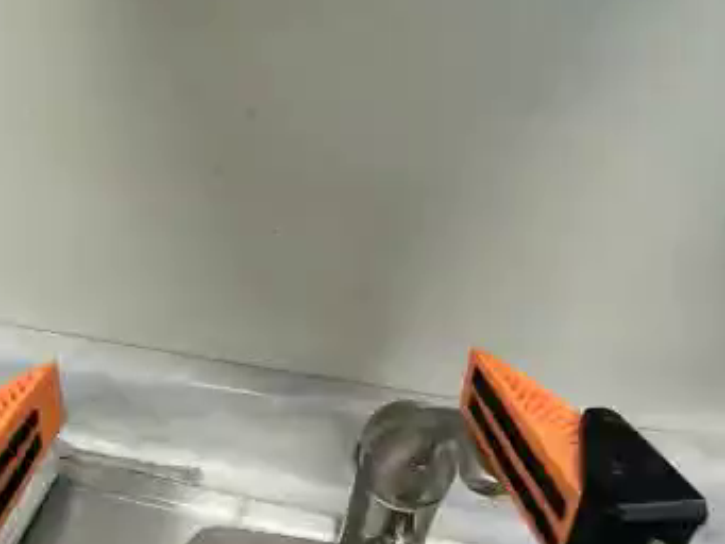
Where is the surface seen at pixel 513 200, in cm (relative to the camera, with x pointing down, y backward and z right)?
(-3.9, -29.8, 7.9)

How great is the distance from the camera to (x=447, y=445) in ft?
0.802

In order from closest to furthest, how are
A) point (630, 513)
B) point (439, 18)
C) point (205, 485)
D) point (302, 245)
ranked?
1. point (630, 513)
2. point (439, 18)
3. point (302, 245)
4. point (205, 485)

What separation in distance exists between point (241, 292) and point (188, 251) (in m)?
0.047

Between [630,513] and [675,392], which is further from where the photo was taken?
[675,392]

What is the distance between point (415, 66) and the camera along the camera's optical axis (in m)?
0.254

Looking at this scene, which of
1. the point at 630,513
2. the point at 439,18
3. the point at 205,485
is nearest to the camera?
the point at 630,513

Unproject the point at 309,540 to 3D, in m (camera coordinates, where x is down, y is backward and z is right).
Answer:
(0.198, -0.381, -0.041)

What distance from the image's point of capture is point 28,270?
34.2cm

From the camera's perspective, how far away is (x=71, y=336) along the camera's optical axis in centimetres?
38.0

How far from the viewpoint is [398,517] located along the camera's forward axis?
0.262 metres

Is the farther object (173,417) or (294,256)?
(173,417)

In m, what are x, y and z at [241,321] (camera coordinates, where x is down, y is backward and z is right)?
(0.036, -0.363, -0.089)

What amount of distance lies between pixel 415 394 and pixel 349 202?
0.168m

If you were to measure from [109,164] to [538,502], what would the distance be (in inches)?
10.82

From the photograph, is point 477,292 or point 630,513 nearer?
point 630,513

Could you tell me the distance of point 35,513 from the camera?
35.9cm

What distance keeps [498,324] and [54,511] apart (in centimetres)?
36.1

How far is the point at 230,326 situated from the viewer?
36.6 centimetres

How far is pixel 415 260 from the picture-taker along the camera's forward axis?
0.323 m

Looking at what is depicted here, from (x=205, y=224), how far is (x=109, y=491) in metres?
0.246

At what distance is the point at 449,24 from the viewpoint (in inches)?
9.54

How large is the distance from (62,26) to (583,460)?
0.290 meters
